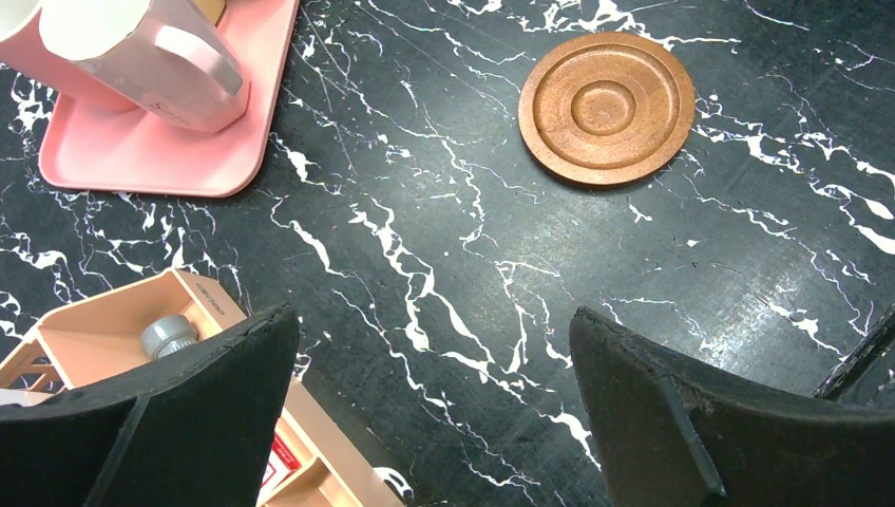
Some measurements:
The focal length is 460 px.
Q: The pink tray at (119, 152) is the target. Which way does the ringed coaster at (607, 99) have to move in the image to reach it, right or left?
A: left
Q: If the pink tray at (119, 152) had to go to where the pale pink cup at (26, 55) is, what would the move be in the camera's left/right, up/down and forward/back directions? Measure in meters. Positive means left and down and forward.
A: [+0.007, -0.048, -0.079]
